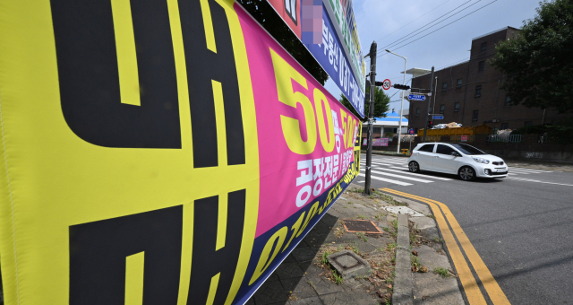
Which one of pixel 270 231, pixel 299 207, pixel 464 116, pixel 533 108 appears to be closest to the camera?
pixel 270 231

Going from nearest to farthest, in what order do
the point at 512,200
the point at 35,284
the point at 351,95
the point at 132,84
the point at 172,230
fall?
the point at 35,284 < the point at 132,84 < the point at 172,230 < the point at 351,95 < the point at 512,200

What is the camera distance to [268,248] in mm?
1269

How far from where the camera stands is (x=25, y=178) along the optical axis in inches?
16.9

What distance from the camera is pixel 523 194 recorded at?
20.4 ft

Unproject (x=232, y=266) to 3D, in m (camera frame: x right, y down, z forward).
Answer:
(-0.23, 0.49, 0.99)

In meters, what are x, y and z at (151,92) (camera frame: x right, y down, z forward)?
(-0.39, -0.17, 0.66)

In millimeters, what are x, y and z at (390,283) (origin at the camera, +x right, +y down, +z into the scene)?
(1060, 1324, 2336)

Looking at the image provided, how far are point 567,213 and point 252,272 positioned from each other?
6789 mm

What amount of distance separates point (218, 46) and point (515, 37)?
94.1 feet

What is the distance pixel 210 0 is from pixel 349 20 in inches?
124

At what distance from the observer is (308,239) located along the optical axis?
3.24 metres

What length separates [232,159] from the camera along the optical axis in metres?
0.92

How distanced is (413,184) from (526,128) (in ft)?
60.1

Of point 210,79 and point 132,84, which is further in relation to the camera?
point 210,79

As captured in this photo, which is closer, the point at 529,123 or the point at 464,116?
the point at 529,123

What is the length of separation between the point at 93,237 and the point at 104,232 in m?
0.02

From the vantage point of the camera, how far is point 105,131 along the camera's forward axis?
0.55 m

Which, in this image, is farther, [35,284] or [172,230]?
[172,230]

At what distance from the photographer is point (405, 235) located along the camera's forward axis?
3.47 metres

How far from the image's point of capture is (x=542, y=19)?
638 inches

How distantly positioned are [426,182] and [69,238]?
9292 mm

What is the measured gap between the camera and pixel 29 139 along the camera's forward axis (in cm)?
43
